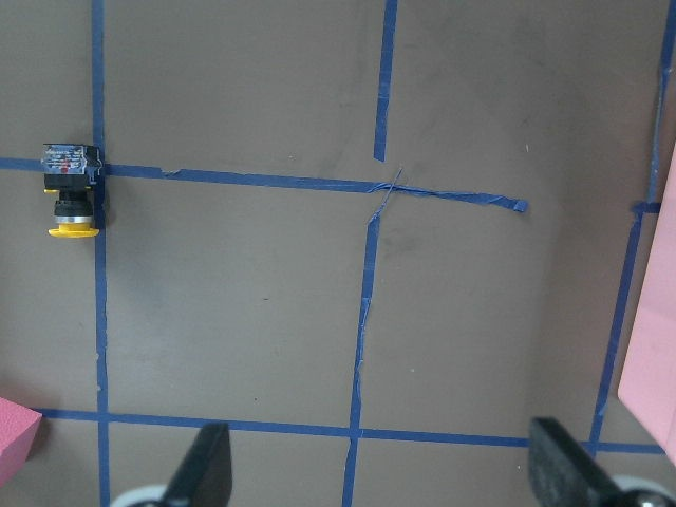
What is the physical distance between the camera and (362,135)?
0.42 meters

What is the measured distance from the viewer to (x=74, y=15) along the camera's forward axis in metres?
0.40

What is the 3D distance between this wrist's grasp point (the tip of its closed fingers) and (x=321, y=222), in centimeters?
28.8

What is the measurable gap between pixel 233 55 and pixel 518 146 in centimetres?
25.2

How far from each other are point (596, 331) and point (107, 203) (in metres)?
0.46

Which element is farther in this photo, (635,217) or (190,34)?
(635,217)

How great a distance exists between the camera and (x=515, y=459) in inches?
18.83

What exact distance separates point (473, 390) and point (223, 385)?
23.7cm

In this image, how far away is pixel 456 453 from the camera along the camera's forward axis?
0.48m

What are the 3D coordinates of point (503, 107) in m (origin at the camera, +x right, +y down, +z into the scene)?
(0.139, -0.126, 0.416)

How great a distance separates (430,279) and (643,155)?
213mm

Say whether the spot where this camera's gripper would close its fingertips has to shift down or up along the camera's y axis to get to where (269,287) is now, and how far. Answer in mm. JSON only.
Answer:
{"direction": "up", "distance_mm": 28}

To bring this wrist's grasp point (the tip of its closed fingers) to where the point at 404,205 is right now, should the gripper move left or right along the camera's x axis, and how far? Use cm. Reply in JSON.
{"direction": "right", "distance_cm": 4.5}

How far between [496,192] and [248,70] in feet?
0.78

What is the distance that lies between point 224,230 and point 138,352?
0.14m

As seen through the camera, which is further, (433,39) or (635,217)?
(635,217)

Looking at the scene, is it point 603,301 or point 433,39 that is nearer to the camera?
point 433,39

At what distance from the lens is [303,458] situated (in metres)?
0.48

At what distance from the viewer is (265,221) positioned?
17.07 inches

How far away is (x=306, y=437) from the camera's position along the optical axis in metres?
0.47

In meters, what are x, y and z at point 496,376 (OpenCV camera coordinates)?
(0.148, 0.114, 0.462)

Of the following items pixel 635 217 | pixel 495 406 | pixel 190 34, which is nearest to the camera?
pixel 190 34

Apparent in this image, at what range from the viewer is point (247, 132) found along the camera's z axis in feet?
1.38

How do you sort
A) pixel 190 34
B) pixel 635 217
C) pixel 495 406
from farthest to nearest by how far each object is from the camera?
pixel 495 406, pixel 635 217, pixel 190 34

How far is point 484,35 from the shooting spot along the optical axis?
40.5 cm

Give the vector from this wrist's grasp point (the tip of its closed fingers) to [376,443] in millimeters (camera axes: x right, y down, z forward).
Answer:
(24, 124, 314)

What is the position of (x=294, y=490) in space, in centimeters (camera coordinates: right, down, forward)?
(-4.5, 23.3, 48.5)
